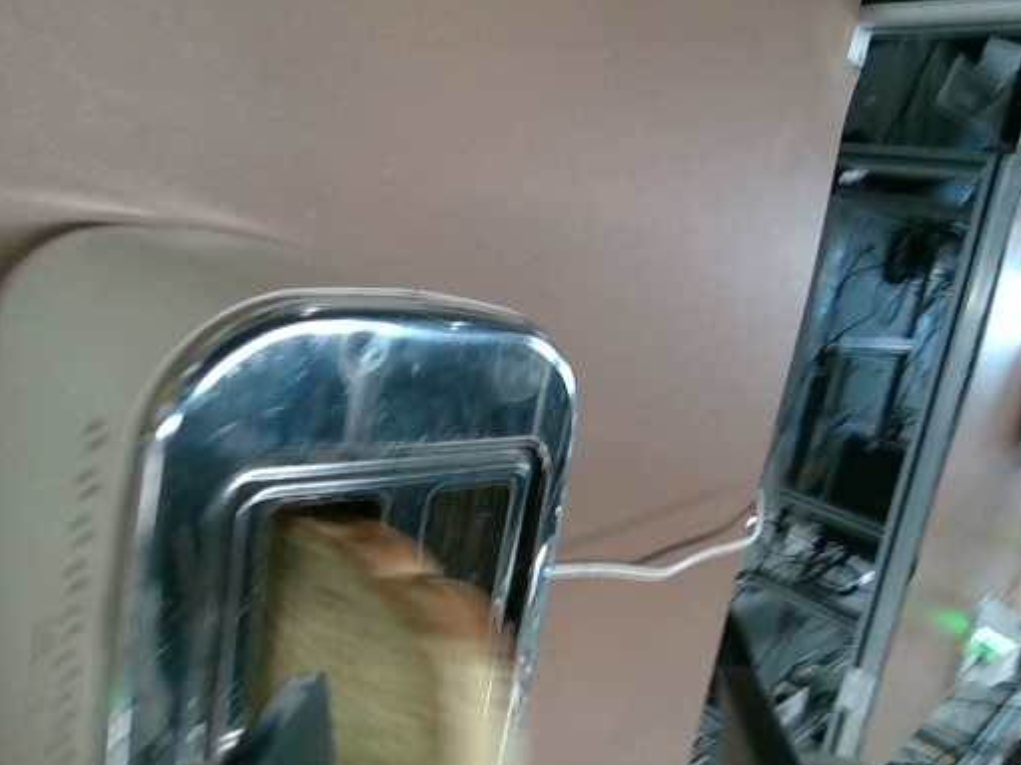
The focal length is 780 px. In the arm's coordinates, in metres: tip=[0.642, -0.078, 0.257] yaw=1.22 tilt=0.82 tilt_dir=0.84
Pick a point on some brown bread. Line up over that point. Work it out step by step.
Brown bread: pixel (392, 710)
Going straight down, the gripper lands at: (375, 582)
Error right in the image ≈ -0.006 m, ignoring height (the point only appears right of the landing spot because of the viewpoint)
Error up in the image ≈ -0.029 m
Image right, in the arm's axes = (cos(yaw), sin(yaw)) = (cos(1.22), sin(1.22)) = (0.344, 0.939)
Image up, in the arm's axes = (-sin(yaw), cos(yaw)) = (-0.939, 0.344)
Move = error right × image right + error up × image up = -0.006 × (0.344, 0.939) + (-0.029) × (-0.939, 0.344) = (0.025, -0.016) m
Target = tip + move = (0.642, -0.078) + (0.025, -0.016) = (0.667, -0.094) m
Length of the move = √(0.025² + (-0.016)²) = 0.030 m
Lined up to begin with (within 0.02 m)? 0.030 ≥ 0.02, so no
